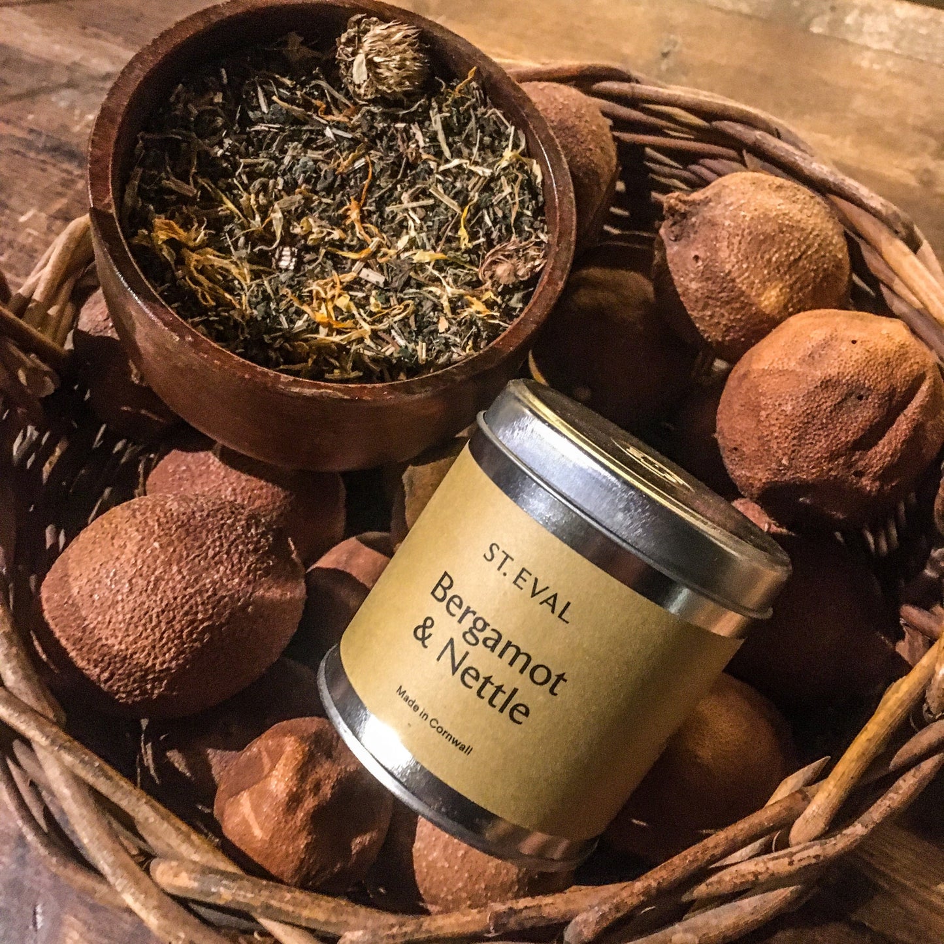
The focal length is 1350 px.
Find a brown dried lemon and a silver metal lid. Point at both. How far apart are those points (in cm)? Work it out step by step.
Brown dried lemon: pixel (748, 259), depth ≈ 32.8 cm
Silver metal lid: pixel (638, 496), depth ≈ 26.5 cm
Offset in the image plane ≈ 6.6 cm
Depth offset = 32.8 - 26.5 = 6.3 cm
Distance = sqrt(offset in the image plane^2 + depth offset^2) = sqrt(6.6^2 + 6.3^2) = 9.1 cm
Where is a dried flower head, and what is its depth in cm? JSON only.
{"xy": [381, 59], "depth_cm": 33.9}
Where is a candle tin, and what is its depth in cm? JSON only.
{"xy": [545, 630], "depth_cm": 27.1}
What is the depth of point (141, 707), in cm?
30.1
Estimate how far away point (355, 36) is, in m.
0.342
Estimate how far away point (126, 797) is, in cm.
26.7
